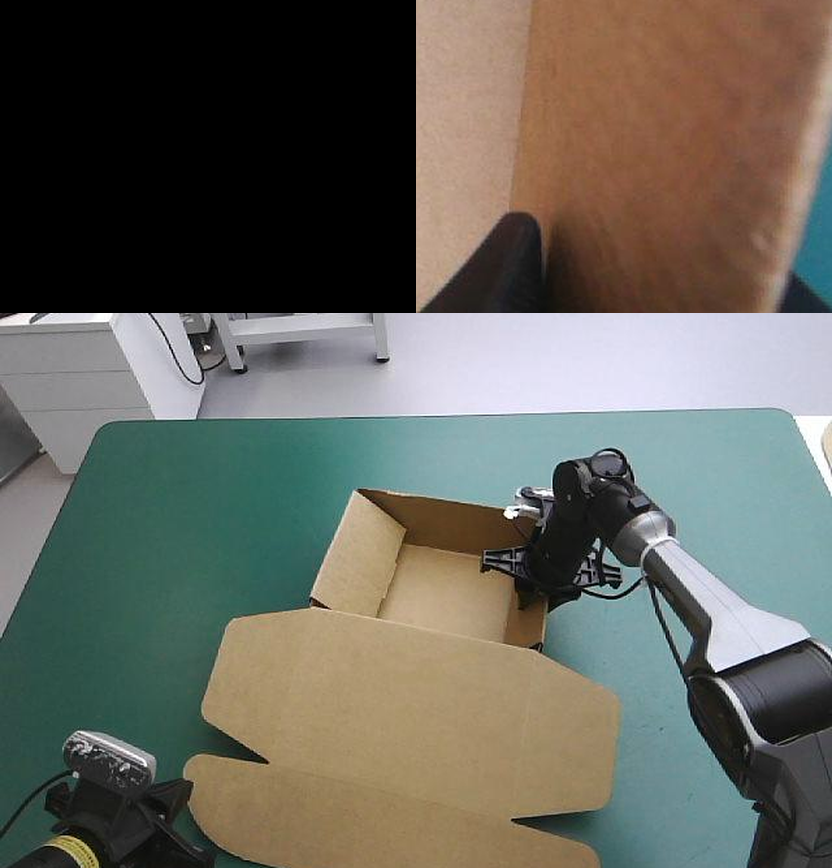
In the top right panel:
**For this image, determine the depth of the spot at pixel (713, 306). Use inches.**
roughly 3.1 in

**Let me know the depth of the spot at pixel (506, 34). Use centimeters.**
roughly 16.2 cm

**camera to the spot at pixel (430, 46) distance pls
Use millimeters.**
roughly 165 mm

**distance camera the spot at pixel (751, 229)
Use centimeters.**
roughly 7.2 cm

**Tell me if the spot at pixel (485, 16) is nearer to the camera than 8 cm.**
no

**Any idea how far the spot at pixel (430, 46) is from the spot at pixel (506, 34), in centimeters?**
roughly 1.9 cm

